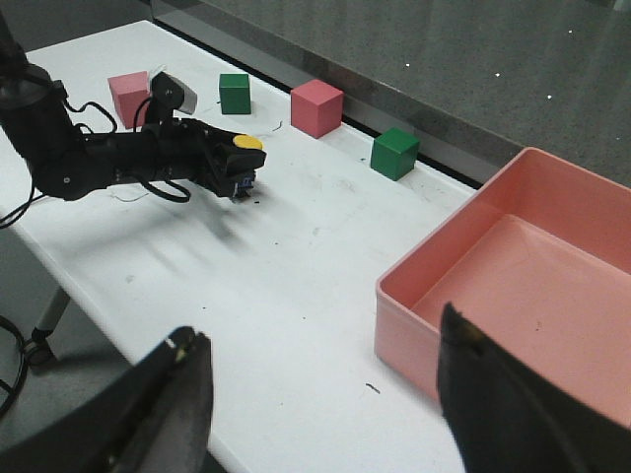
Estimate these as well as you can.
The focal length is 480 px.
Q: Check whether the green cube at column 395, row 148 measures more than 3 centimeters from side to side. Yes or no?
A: yes
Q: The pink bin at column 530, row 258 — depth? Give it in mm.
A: 589 millimeters
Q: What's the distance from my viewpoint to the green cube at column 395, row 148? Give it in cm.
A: 67.2 centimeters
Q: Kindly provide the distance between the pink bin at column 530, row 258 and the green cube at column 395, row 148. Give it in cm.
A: 22.4 centimeters
